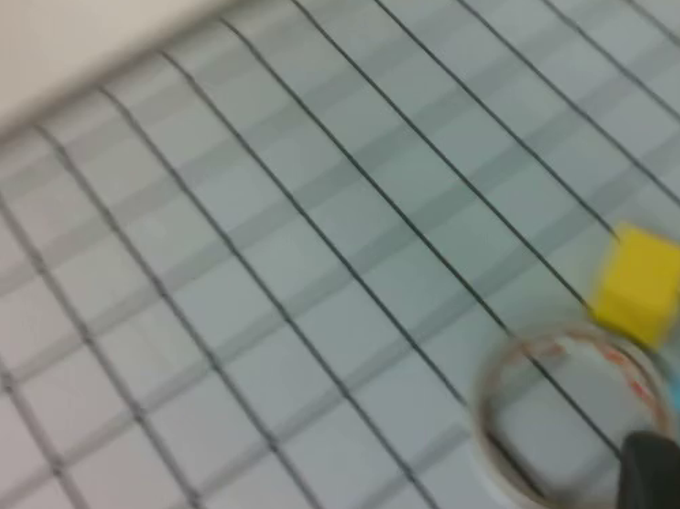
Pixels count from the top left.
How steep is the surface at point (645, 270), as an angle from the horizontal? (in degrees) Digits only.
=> 2
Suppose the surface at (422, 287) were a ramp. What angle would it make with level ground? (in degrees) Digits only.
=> 0
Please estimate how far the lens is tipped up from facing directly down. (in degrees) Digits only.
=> 31
